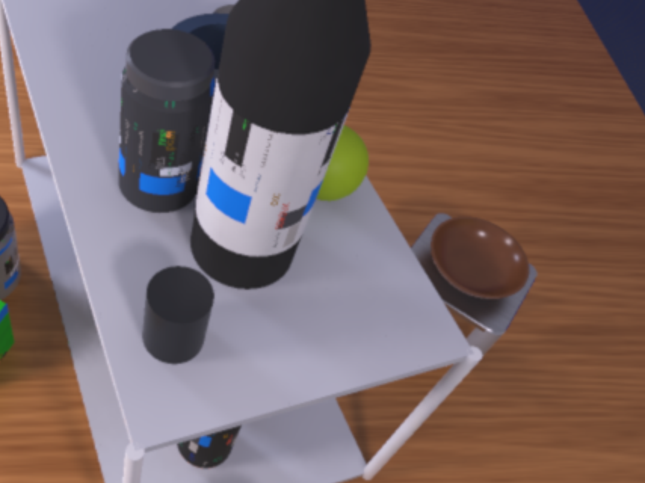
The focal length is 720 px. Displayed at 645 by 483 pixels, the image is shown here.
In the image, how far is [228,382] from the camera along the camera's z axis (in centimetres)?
44.9

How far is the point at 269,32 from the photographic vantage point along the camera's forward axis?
344 millimetres

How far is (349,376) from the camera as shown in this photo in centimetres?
47.4

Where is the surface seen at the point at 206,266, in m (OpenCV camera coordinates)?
(-0.081, 0.017, 0.488)

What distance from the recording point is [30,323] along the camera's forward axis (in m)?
0.696

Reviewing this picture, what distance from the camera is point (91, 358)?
68.3 cm

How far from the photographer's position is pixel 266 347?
1.545ft

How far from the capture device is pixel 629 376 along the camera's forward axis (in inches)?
33.48

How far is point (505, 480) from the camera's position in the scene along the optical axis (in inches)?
28.85

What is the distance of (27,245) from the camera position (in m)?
0.751
